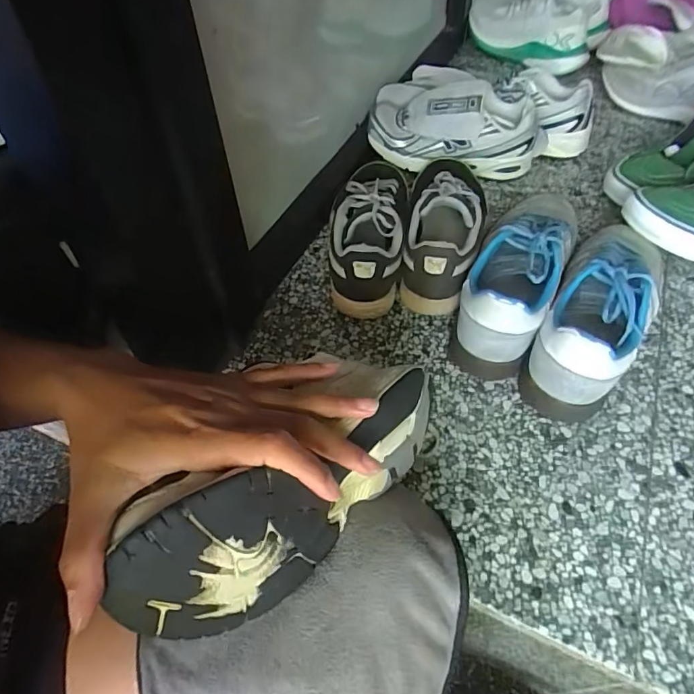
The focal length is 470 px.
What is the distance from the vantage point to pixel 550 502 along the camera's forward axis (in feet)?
1.385

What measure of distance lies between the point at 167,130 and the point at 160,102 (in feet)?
0.071

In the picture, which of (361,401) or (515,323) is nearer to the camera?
(361,401)

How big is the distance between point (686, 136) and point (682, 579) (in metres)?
0.593

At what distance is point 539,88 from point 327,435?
650 millimetres

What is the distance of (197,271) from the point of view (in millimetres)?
450

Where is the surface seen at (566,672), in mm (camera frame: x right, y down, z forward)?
(180, 268, 405)

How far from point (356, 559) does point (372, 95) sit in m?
0.689

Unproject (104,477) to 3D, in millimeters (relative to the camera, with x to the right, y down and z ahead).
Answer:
(-127, 68, 246)

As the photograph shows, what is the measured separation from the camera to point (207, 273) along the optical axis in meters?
0.451

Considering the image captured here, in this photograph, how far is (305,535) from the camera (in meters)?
0.280

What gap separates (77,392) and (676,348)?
0.568 m

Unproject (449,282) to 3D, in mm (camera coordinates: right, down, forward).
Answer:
(110, -70, 514)

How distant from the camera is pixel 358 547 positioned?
304 millimetres

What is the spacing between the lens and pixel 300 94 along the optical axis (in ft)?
2.337

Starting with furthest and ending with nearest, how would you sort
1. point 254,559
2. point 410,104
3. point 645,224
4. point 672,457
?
point 410,104 → point 645,224 → point 672,457 → point 254,559

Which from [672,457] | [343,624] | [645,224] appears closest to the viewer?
[343,624]

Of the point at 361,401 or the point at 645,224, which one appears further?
the point at 645,224

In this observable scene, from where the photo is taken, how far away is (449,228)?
606 mm

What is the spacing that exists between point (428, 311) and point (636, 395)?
223 mm

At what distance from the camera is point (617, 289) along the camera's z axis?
1.500 feet

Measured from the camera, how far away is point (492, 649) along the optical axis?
45.5 cm

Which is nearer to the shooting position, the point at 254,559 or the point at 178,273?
the point at 254,559
